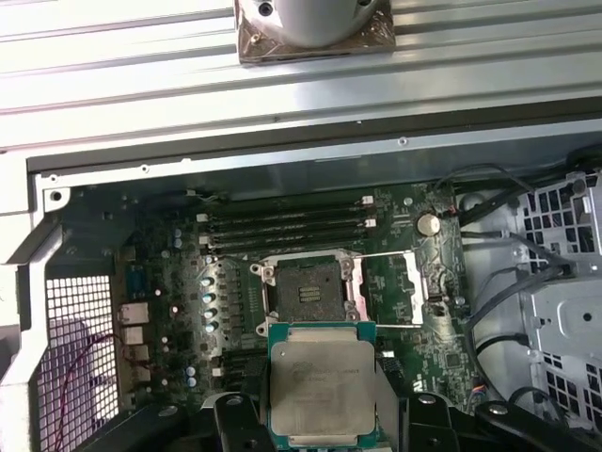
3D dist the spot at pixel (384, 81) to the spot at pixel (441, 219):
14.9 cm.
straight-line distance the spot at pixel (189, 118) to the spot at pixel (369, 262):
22.8 cm.
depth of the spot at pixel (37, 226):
20.1 cm.
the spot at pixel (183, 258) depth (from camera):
34.4 cm.
